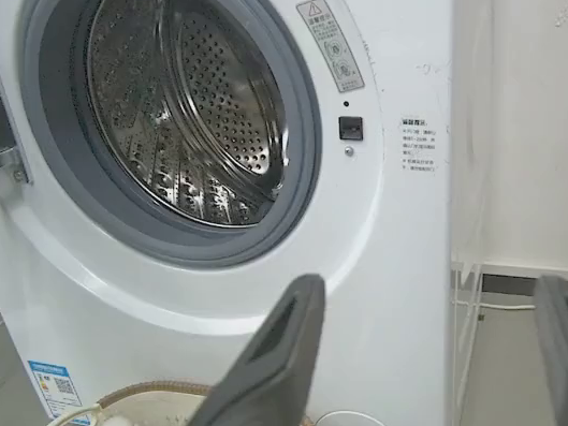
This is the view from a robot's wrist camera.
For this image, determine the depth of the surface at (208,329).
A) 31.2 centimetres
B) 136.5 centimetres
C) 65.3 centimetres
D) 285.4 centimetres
C
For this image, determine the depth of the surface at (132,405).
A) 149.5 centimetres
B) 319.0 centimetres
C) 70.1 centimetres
C
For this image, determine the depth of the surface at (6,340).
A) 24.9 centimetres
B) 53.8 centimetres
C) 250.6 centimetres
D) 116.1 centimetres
D
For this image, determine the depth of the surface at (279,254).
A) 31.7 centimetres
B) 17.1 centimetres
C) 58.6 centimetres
C
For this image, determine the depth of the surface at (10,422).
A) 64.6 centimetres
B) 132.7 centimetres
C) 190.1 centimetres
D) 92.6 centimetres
D
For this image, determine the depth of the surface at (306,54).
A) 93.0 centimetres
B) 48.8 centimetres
B
